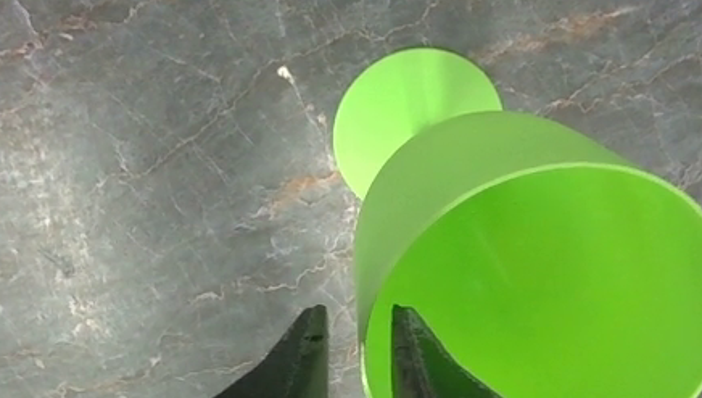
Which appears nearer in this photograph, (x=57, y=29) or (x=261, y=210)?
(x=57, y=29)

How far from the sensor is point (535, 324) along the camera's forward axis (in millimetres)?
201

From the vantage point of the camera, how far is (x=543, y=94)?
0.303 meters

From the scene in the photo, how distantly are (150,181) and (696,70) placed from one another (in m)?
0.242

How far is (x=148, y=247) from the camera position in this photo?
0.310 meters

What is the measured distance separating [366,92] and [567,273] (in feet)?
0.414

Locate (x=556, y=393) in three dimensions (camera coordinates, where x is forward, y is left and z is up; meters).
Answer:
(0.180, -0.054, -0.052)

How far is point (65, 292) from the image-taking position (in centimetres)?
31.4

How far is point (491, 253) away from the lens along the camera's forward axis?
0.223 m

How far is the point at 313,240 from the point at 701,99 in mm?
185

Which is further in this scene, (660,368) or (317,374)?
(660,368)

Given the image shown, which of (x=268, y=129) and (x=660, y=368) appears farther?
(x=268, y=129)

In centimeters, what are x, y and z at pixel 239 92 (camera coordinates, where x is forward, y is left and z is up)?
(29.0, 4.6, 4.3)

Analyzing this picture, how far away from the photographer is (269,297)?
12.76 inches

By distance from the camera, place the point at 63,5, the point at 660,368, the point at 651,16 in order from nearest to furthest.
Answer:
the point at 660,368
the point at 63,5
the point at 651,16

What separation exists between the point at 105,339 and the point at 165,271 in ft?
0.151

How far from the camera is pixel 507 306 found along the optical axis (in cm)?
20.9

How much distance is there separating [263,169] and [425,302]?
122 millimetres

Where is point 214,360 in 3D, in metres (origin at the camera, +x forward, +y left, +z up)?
(0.333, 0.065, -0.078)

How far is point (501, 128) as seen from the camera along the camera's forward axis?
0.560 feet

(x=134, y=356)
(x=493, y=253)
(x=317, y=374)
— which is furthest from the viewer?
(x=134, y=356)

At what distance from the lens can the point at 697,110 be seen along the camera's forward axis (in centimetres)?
31.2

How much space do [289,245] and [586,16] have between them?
161 millimetres
